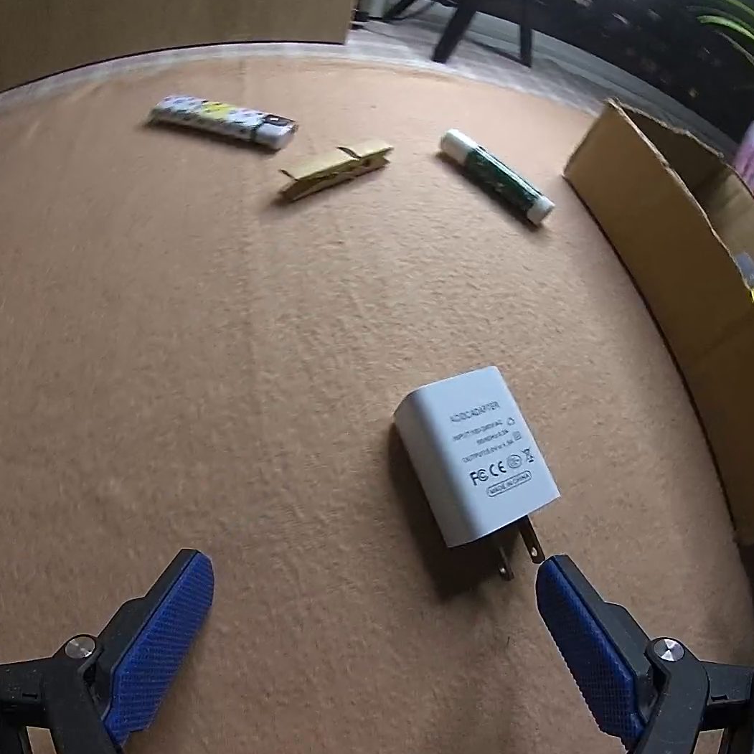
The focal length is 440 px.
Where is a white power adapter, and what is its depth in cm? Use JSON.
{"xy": [474, 465], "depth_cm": 12.2}
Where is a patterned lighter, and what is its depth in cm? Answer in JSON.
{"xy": [223, 121], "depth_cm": 17.1}
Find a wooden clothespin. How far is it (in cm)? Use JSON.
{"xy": [336, 169], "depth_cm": 17.2}
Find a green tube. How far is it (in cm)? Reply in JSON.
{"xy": [496, 175], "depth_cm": 19.7}
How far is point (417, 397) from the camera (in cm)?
12.8
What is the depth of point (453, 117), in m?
0.23
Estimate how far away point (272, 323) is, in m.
0.15
